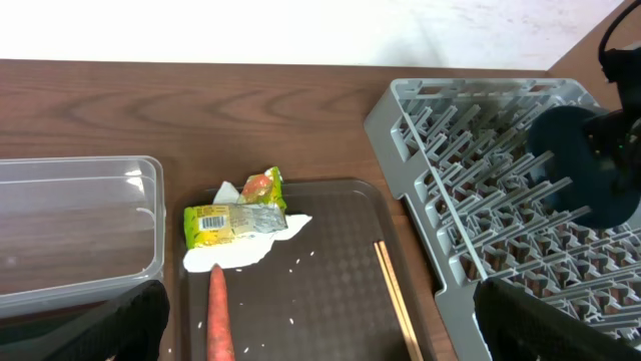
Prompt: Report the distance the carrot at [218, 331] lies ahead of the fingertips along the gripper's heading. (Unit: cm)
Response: 17

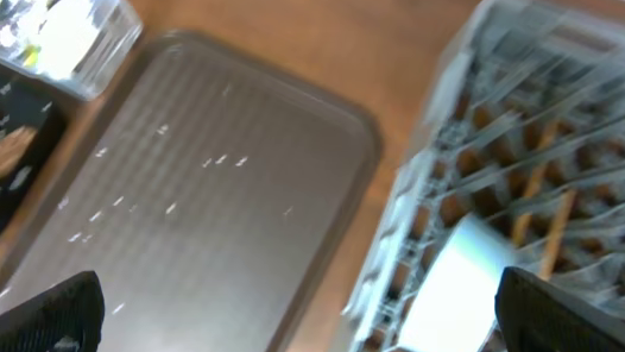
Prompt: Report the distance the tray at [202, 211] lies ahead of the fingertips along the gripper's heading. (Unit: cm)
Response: 28

